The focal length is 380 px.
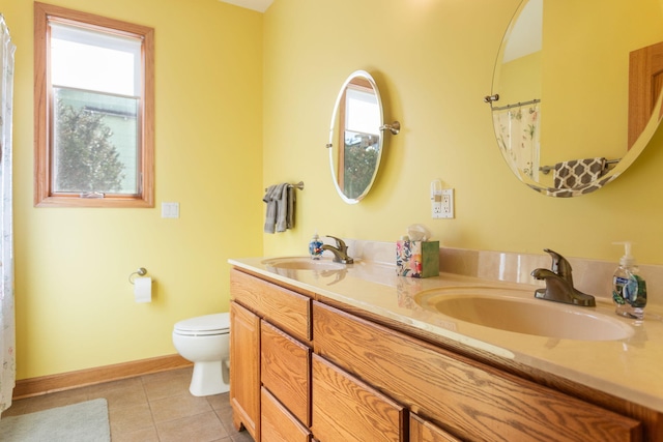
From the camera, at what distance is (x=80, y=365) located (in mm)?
2404

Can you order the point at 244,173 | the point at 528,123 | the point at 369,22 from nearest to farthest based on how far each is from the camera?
the point at 528,123, the point at 369,22, the point at 244,173

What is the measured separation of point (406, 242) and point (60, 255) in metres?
2.21

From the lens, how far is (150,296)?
2.55 meters

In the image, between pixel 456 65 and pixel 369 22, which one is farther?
pixel 369 22

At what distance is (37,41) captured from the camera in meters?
2.28

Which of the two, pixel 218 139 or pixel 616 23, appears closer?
pixel 616 23

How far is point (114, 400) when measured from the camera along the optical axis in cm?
222

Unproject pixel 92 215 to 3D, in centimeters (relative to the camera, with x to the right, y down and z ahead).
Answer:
(-153, -3, 244)

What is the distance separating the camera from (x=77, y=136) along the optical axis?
2.44 metres

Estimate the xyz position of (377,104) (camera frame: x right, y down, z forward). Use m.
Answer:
(0.21, -0.54, 1.77)

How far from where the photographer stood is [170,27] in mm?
2643

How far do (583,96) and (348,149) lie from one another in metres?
1.13

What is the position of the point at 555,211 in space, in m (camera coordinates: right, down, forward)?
(0.66, -0.03, 1.12)

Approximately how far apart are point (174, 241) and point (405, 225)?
5.83 ft

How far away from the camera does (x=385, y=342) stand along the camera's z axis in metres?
0.87

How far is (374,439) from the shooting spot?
0.90m

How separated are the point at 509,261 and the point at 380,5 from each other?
1.31 metres

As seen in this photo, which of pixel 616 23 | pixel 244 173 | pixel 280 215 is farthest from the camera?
pixel 244 173

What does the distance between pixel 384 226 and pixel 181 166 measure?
167cm

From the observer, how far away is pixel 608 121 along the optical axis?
99 cm

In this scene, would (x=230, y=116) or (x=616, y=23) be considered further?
(x=230, y=116)

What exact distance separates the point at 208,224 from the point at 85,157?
0.88m
